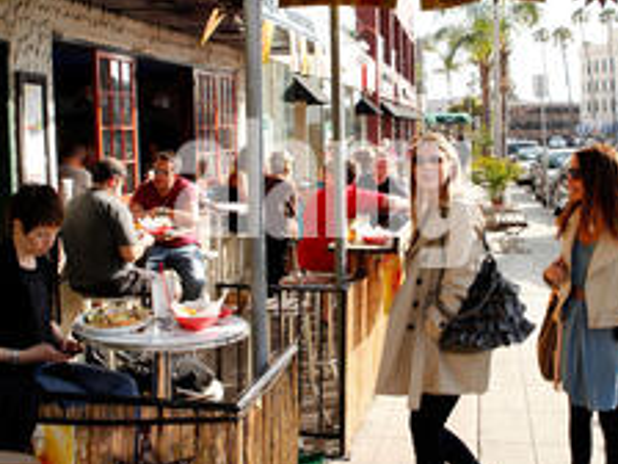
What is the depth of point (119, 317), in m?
4.773
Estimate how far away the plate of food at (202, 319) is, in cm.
461.1
